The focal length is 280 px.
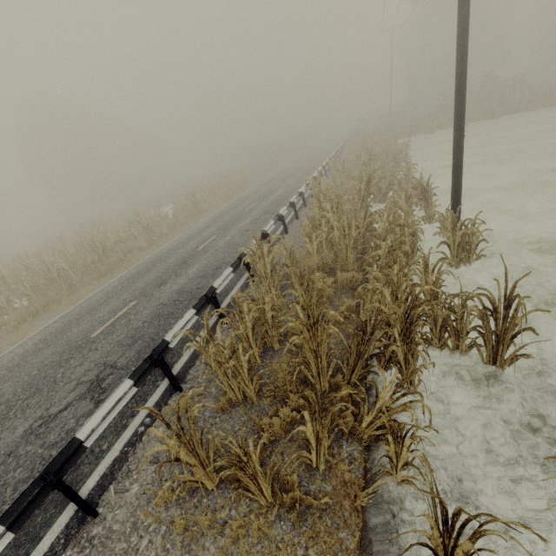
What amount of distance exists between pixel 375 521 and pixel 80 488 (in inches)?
159

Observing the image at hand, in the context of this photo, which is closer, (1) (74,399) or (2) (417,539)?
(2) (417,539)

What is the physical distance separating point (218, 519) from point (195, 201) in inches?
875

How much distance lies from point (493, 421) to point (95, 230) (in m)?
26.3

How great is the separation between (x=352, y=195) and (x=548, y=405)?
10867 mm

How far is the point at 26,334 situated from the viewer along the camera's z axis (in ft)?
32.5

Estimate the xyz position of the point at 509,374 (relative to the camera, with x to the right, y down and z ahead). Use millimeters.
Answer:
(3735, 1563, 4484)

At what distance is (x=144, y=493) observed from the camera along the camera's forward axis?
384cm

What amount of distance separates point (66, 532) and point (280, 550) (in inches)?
111

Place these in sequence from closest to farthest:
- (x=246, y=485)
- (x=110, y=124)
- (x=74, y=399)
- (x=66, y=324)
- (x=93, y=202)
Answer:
(x=246, y=485) → (x=74, y=399) → (x=66, y=324) → (x=110, y=124) → (x=93, y=202)

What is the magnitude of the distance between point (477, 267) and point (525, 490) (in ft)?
17.9

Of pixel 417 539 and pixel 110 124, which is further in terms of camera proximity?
pixel 110 124

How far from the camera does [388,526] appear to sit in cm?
313

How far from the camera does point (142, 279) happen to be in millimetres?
11156

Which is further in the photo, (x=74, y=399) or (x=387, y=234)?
(x=387, y=234)

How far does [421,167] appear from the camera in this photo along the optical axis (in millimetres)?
19500

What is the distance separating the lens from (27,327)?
1079 cm

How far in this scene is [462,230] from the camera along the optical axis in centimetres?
635

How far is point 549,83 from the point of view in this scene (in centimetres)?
2280

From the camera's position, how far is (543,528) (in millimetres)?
2924

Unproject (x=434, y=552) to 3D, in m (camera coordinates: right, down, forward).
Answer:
(1.36, 2.39, 2.41)

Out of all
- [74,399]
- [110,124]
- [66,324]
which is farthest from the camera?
[110,124]
